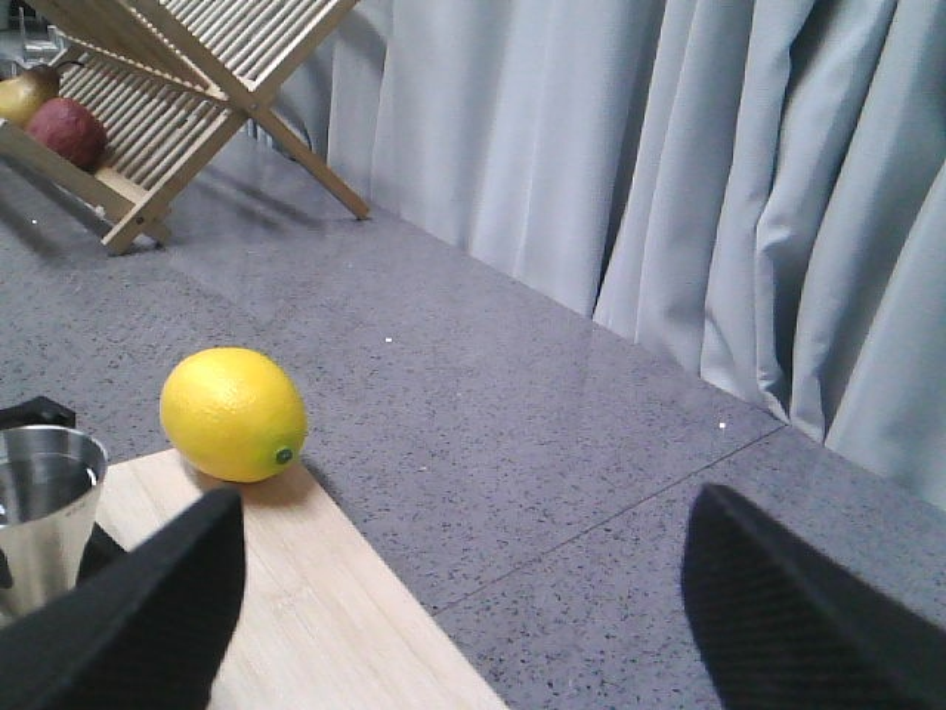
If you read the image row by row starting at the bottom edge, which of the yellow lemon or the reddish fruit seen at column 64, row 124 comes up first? the yellow lemon
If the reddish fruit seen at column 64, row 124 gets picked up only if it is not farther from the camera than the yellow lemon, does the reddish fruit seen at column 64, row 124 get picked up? no
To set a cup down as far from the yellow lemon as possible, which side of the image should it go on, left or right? right
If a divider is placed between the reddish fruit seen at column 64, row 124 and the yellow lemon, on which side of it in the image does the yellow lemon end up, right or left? right
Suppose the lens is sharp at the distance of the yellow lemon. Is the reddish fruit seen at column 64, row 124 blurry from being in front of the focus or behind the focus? behind the focus
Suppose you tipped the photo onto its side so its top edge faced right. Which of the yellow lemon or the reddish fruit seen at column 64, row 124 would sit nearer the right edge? the reddish fruit
